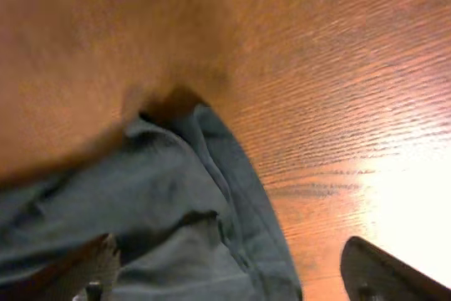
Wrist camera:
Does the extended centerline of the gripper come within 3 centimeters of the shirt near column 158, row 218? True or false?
False.

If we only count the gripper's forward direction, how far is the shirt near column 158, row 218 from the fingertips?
Roughly 9.4 centimeters ahead of the tips.

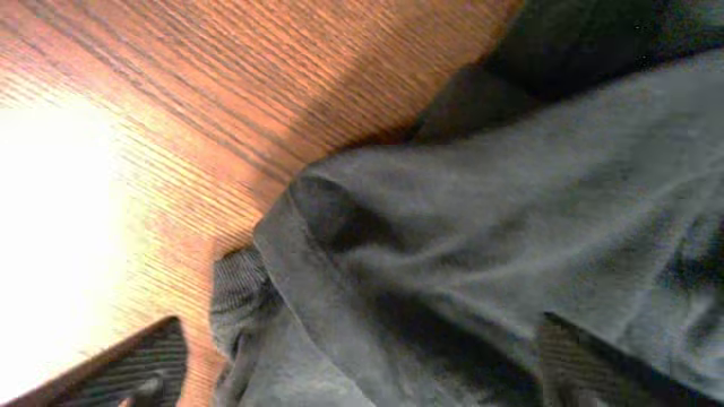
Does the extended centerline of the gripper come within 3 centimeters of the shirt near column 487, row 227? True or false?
False.

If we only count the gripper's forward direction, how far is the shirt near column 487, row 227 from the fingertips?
Roughly 5.4 centimeters ahead of the tips.

